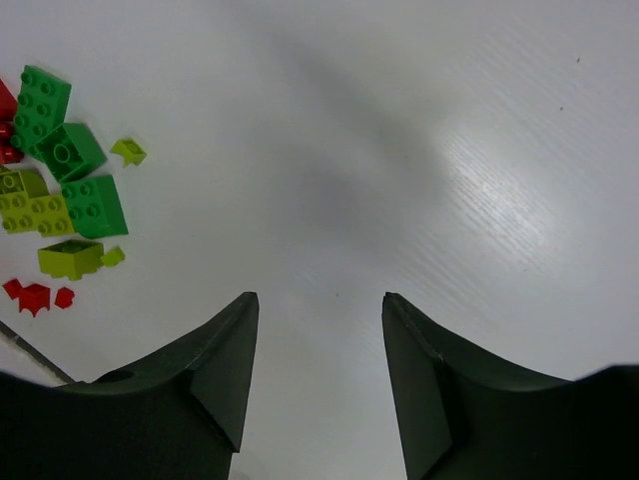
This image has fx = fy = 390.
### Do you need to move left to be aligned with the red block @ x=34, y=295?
Yes.

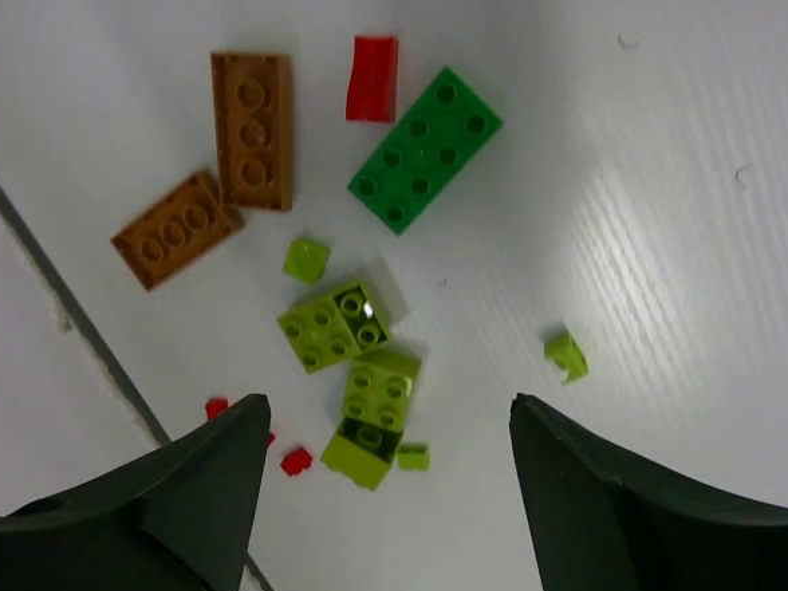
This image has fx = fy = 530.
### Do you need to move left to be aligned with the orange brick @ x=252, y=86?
Yes.

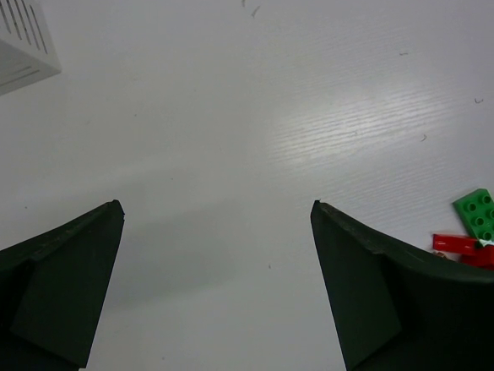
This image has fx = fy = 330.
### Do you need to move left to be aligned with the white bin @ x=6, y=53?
Yes.

